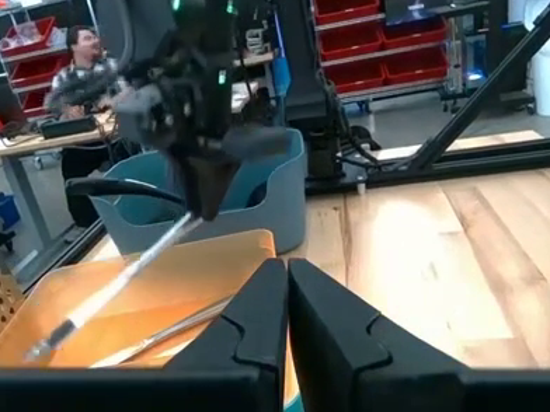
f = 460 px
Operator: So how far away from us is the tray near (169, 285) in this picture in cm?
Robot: 49.0 centimetres
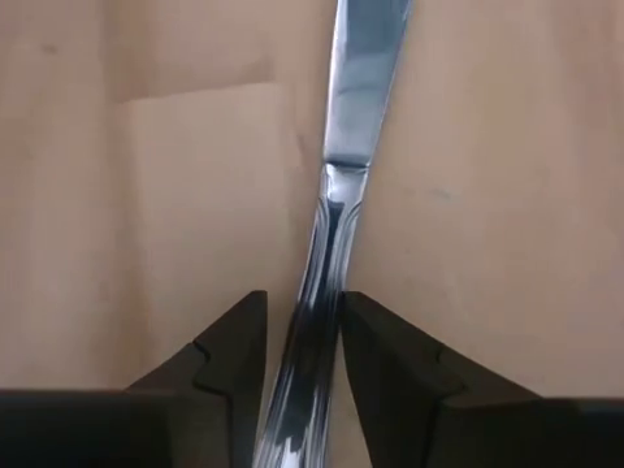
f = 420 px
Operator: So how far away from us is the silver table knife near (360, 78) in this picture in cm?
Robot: 11.4 centimetres
